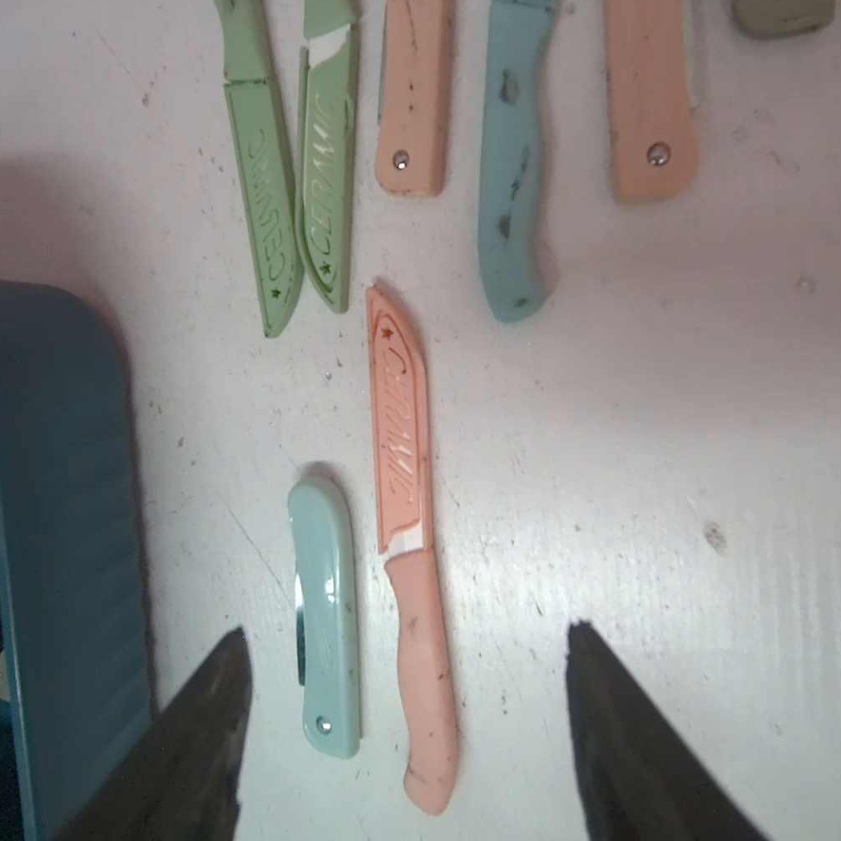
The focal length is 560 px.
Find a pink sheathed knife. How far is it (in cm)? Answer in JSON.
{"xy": [402, 447], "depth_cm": 19.4}
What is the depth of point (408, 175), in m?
0.18
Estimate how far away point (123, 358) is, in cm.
23.7
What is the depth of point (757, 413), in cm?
16.1
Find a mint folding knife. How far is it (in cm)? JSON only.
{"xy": [324, 604], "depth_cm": 20.6}
